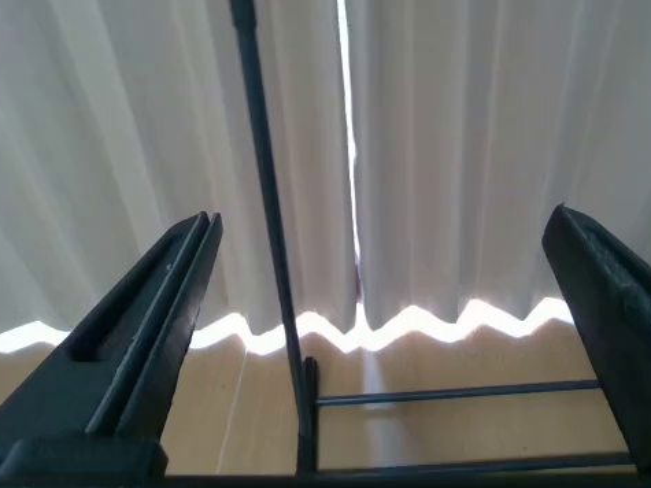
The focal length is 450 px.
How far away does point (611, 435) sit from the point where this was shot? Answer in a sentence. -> The camera sees point (611, 435) at a depth of 833 mm.
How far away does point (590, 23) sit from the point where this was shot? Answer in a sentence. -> The camera sees point (590, 23) at a depth of 691 mm.
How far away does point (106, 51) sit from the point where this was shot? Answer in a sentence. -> The camera sees point (106, 51) at a depth of 754 mm.
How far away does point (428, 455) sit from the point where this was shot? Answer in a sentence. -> The camera sees point (428, 455) at a depth of 845 mm.
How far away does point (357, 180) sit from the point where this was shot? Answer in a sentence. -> The camera sees point (357, 180) at a depth of 872 mm.
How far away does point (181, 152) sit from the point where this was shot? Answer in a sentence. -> The camera sees point (181, 152) at a depth of 869 mm.
